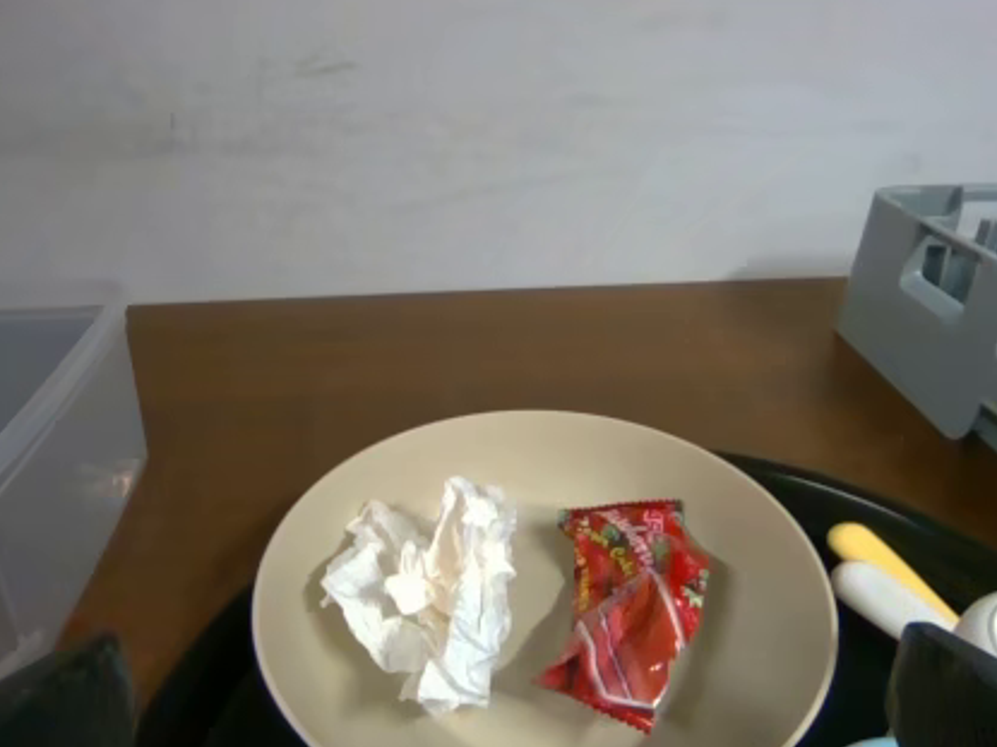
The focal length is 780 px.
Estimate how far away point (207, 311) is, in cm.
59.7
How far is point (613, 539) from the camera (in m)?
0.325
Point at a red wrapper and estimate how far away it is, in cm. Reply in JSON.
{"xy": [642, 568], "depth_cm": 29.9}
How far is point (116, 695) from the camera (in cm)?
9.2
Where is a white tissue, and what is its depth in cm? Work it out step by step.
Pixel: (412, 584)
Edges: (325, 590), (505, 598)
Size in the image = √((505 − 325)² + (598 − 590)²) = 180 px
Actual size ≈ 6.5 cm
Distance from the camera = focal length × actual size ÷ size in the image = 780 × 6.5 ÷ 180 = 28.2 cm
